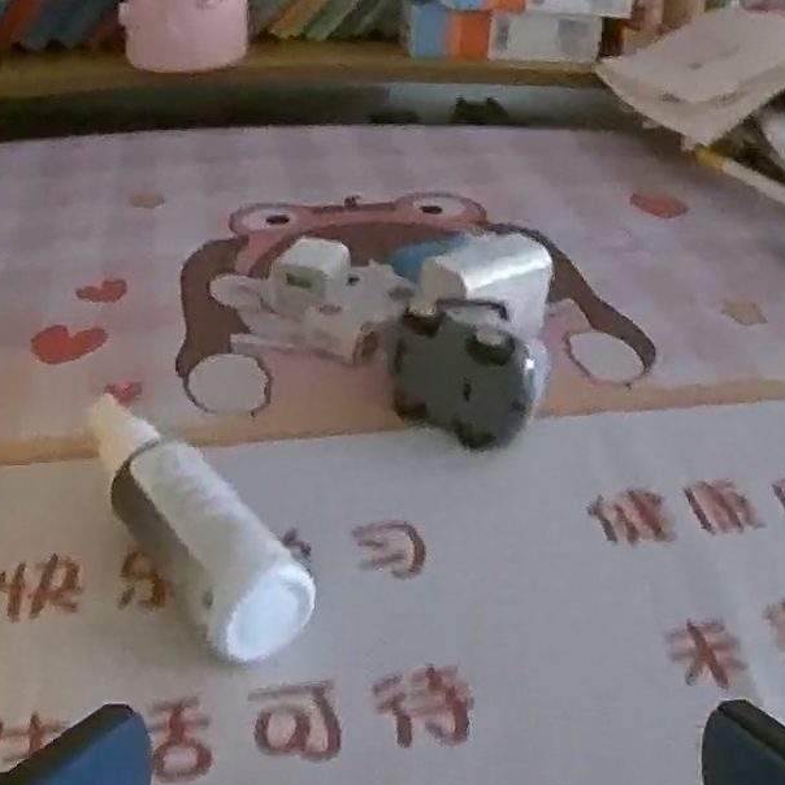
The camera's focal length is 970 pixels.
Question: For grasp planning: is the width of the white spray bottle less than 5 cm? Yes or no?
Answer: yes

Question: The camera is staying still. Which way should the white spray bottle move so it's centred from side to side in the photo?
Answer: right

